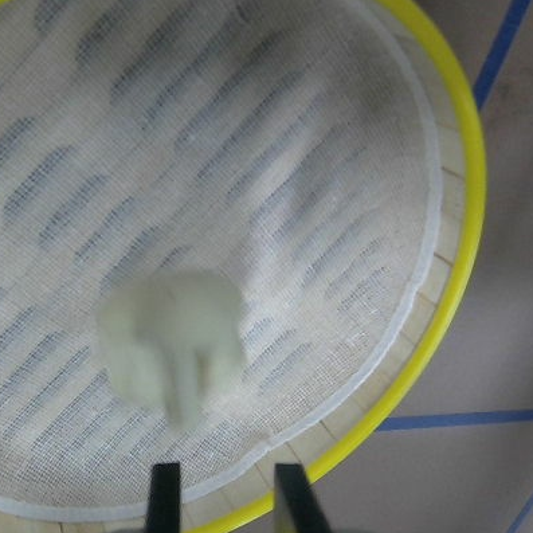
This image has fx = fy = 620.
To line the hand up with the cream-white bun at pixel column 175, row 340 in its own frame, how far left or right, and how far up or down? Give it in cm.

It's 1.4 cm left and 3.0 cm up.

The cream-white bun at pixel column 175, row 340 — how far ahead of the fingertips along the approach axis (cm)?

I'd say 6.3 cm.

